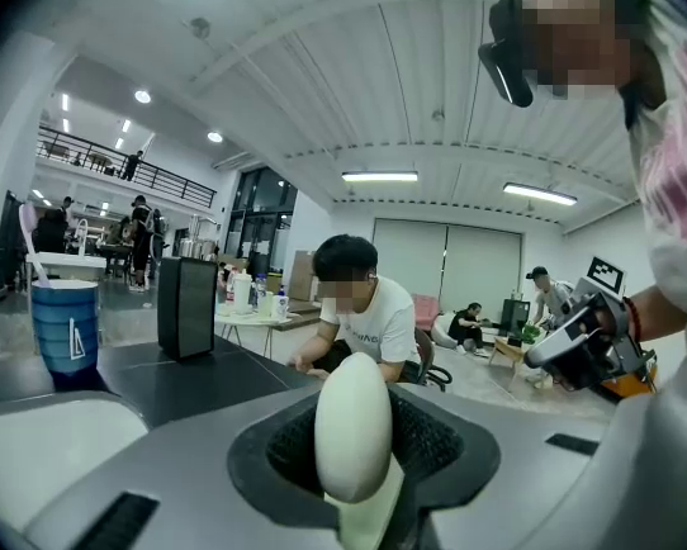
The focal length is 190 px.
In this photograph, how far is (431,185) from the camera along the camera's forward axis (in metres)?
3.224

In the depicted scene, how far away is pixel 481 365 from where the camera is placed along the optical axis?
225.4 cm

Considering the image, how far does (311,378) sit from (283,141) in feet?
11.308

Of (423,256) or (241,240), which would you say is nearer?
(423,256)

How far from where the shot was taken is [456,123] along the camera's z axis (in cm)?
169.4

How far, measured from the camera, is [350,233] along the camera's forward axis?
15.219 feet

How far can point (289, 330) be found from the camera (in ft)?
10.508

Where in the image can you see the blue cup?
(65,328)

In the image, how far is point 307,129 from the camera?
2212 millimetres

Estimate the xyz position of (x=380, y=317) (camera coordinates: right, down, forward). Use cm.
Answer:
(14.1, 16.1, 69.9)

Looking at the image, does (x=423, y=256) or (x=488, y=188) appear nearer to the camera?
(x=488, y=188)

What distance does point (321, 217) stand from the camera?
495.9 centimetres

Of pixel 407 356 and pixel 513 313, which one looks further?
pixel 513 313

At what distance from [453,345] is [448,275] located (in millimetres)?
1568

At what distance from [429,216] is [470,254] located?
1274 millimetres

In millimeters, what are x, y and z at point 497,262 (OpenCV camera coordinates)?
(3372, -317, 3471)

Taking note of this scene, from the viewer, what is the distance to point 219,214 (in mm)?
6441

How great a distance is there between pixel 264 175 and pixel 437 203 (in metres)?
5.668
